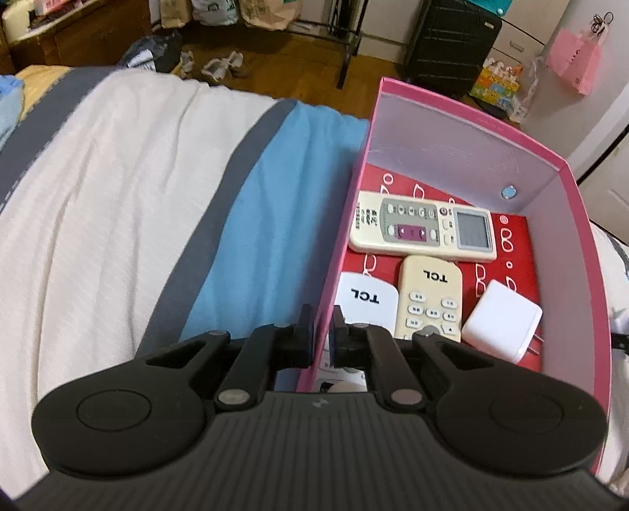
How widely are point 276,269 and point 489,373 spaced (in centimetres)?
18.5

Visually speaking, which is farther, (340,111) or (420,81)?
(420,81)

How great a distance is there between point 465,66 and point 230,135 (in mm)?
1294

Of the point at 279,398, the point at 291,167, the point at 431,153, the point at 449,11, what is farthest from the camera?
the point at 449,11

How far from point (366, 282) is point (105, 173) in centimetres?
28.1

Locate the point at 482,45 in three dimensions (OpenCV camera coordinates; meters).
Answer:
(0.745, -0.913, 0.887)

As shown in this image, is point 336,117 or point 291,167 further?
point 336,117

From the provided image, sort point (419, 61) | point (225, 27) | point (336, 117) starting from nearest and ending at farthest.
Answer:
point (336, 117) → point (419, 61) → point (225, 27)

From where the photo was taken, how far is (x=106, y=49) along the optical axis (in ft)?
1.69

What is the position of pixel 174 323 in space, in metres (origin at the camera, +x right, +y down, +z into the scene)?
(-0.104, 0.051, 0.197)

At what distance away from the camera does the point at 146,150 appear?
0.864 feet

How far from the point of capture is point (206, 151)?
0.898ft

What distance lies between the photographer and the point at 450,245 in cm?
23.0

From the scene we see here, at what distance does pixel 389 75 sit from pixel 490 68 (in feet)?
1.83

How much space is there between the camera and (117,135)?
10.55 inches

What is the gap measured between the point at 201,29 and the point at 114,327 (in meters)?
1.67

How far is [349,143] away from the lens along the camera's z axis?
0.30 m

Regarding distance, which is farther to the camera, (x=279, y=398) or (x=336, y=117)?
(x=336, y=117)

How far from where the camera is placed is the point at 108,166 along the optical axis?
248mm

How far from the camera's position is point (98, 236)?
21.5 cm

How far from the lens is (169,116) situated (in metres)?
0.29

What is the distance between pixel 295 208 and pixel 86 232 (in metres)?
0.20

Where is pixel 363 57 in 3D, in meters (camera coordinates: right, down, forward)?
(0.246, -1.000, 1.238)
